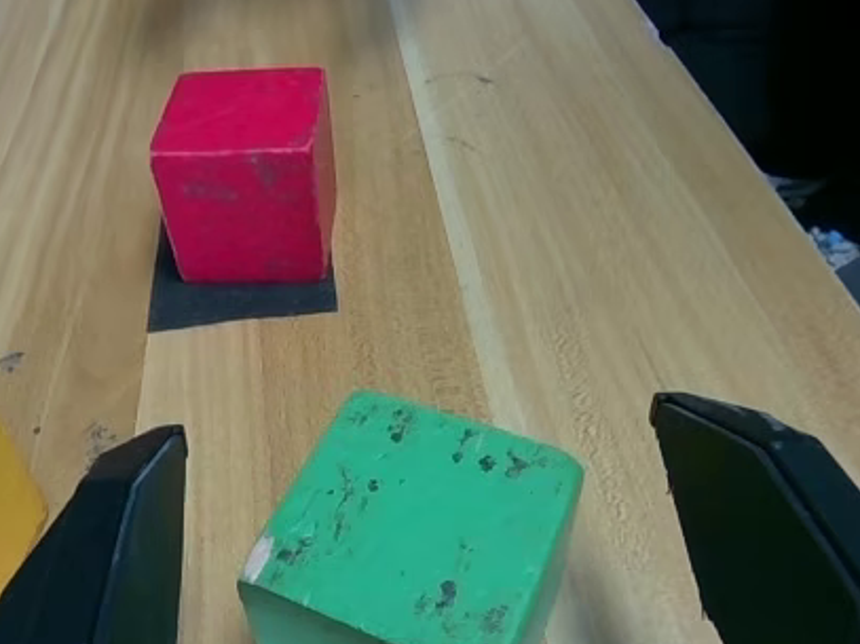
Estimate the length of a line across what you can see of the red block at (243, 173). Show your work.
Real span ≈ 5.5 cm
Edge pixels: (239, 70), (248, 281)
Span in the image = √((248 − 239)² + (281 − 70)²) = 211 px
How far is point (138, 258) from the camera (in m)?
0.236
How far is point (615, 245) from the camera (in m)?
0.221
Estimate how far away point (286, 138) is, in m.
0.196
